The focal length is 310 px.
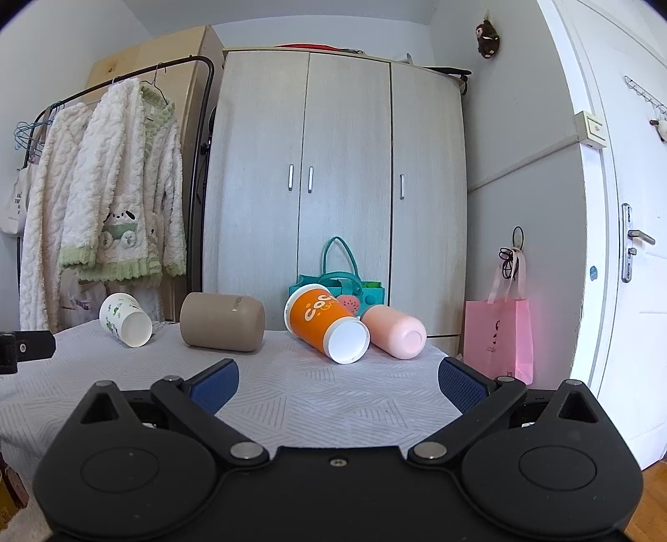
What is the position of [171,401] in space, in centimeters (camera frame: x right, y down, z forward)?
(-4.4, 3.0, 7.2)

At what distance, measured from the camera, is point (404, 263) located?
120.7 centimetres

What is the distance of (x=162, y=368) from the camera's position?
0.314 meters

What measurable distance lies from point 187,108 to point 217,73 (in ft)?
0.684

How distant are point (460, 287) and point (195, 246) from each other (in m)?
1.138

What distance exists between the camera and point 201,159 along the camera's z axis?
1.311m

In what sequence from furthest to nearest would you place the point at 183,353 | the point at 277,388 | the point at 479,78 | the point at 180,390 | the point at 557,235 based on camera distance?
the point at 479,78 > the point at 557,235 > the point at 183,353 > the point at 277,388 > the point at 180,390

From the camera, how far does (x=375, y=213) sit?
3.828 ft

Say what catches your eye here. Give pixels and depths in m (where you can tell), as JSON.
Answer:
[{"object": "beige cup", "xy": [222, 321], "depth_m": 0.379}, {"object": "pink cup", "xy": [394, 331], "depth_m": 0.405}, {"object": "pink gift bag", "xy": [498, 333], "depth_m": 0.897}, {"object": "white door", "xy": [625, 249]}, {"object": "orange cup", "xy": [325, 329], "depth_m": 0.390}]

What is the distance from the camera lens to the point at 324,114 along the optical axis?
1091 millimetres

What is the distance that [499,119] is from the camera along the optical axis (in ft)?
3.146

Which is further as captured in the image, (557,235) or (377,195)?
(377,195)

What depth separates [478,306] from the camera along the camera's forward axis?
40.00 inches

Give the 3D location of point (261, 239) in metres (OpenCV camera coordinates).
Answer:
(-0.270, -0.185, 1.106)

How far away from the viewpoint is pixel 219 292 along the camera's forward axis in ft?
3.603

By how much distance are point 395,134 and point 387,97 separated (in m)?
0.184

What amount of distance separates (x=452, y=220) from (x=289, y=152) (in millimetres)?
720

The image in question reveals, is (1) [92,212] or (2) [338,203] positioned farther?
(2) [338,203]
